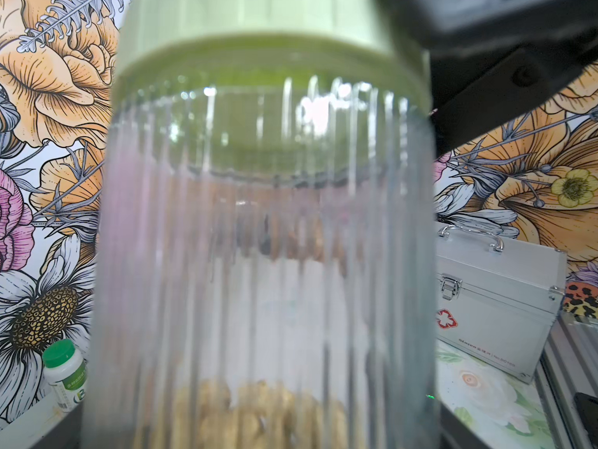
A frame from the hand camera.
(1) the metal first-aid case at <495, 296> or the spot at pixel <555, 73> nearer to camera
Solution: The nearer one is the spot at pixel <555, 73>.
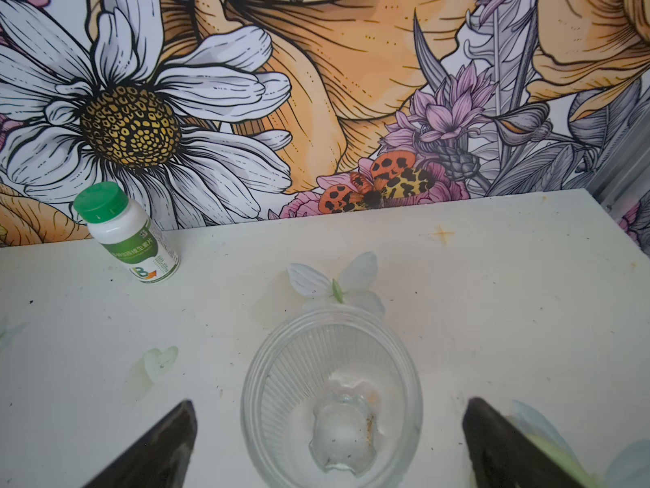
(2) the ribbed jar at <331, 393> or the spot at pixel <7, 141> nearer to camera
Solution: The nearer one is the ribbed jar at <331, 393>.
